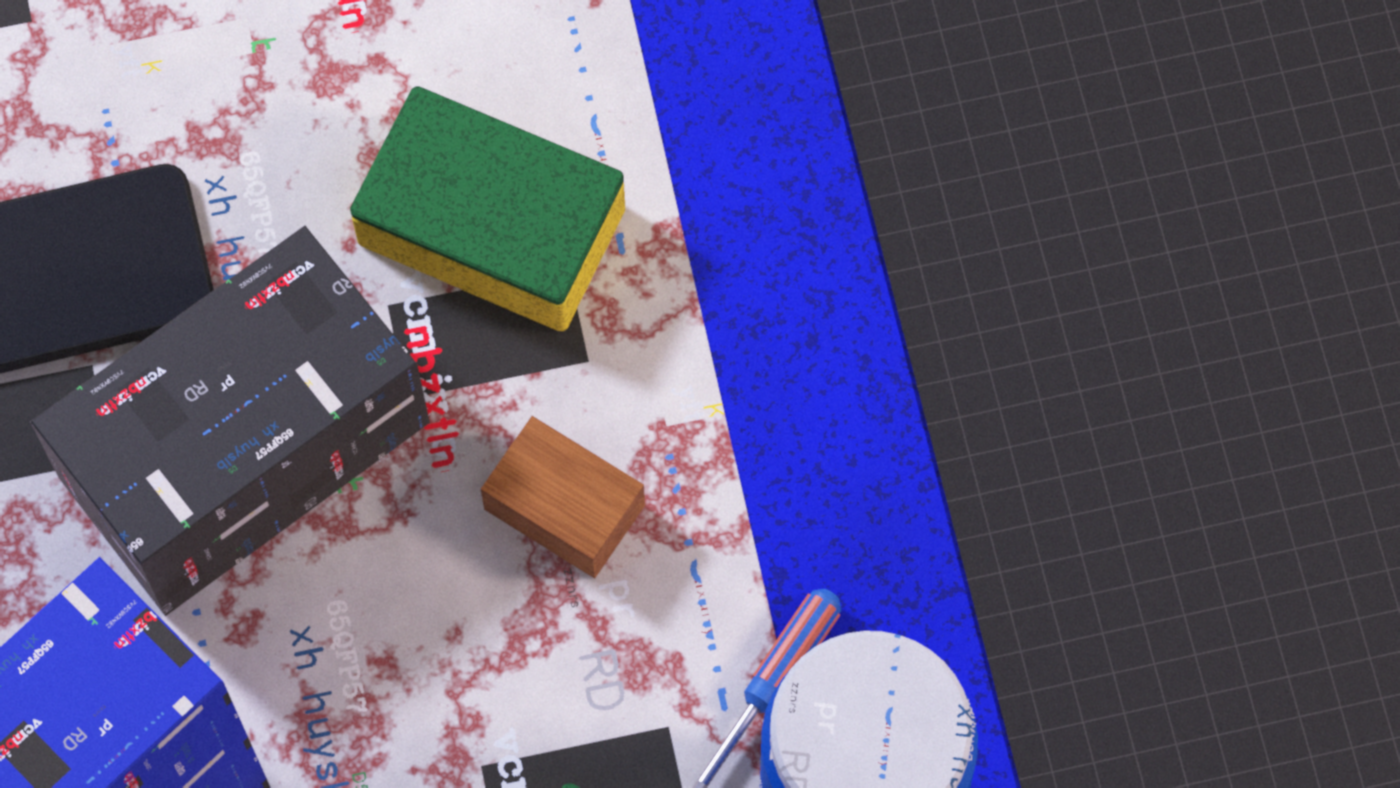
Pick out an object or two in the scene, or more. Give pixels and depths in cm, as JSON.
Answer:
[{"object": "screwdriver", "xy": [776, 665], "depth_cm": 155.9}, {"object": "sponge", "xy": [489, 208], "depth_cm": 159.7}]

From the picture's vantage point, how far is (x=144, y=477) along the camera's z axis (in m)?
1.525

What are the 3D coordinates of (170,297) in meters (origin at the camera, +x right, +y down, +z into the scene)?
(-0.211, -0.038, 1.616)

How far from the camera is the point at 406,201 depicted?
1.598m

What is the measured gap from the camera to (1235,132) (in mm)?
2600

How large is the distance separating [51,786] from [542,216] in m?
0.331

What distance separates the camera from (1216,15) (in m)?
2.627

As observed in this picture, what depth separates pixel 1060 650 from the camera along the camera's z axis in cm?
248.9

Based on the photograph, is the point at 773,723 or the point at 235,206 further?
the point at 235,206

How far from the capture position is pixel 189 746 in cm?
142.9

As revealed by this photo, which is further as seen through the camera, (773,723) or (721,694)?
(721,694)

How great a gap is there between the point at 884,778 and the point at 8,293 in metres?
0.435

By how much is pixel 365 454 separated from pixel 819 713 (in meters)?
0.257

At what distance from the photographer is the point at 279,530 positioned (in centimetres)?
158.9

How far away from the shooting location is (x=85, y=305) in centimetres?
161.5

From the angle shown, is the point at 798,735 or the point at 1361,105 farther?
the point at 1361,105

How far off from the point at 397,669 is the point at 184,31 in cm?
28.6

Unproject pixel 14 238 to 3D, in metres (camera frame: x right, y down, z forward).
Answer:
(-0.274, -0.062, 1.625)
